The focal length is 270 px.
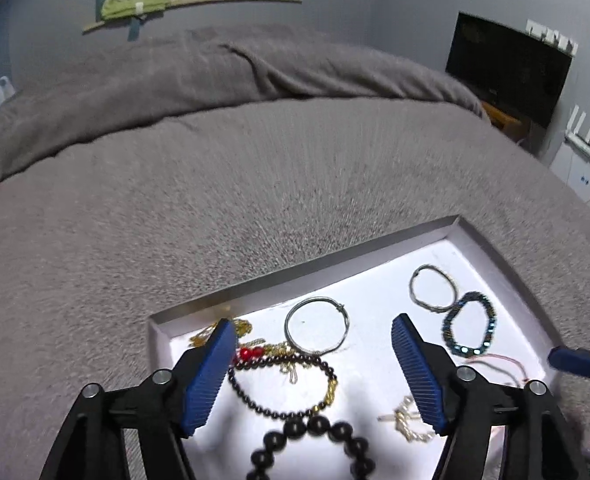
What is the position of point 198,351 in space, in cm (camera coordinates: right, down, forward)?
(-3.6, 4.0, 8.9)

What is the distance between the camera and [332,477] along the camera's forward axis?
11.9 cm

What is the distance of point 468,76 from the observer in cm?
109.5

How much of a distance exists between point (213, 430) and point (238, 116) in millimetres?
471

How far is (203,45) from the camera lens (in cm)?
64.1

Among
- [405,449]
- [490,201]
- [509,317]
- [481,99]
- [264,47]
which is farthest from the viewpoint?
[481,99]

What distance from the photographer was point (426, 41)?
1.36 meters

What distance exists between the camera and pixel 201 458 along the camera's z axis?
12.5cm

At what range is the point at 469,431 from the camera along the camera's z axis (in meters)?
0.04

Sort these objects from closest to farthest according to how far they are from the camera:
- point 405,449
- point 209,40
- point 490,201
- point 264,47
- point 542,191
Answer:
point 405,449 → point 490,201 → point 542,191 → point 264,47 → point 209,40

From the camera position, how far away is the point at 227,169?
1.096 ft

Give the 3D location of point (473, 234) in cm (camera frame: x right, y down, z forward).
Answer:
(17.6, -0.8, 22.6)

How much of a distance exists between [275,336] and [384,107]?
1.803 ft

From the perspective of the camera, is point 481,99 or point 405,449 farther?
point 481,99

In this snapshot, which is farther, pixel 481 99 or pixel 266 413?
pixel 481 99

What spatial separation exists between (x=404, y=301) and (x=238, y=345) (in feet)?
0.45

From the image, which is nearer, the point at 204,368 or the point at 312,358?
the point at 204,368

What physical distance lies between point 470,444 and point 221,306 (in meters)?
0.17

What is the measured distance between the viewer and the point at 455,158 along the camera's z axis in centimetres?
40.2

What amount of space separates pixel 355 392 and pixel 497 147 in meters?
0.63

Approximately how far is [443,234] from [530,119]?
4.342 ft

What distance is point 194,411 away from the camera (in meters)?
0.07

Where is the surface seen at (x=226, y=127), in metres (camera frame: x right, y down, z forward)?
(-0.119, -0.191, 0.422)
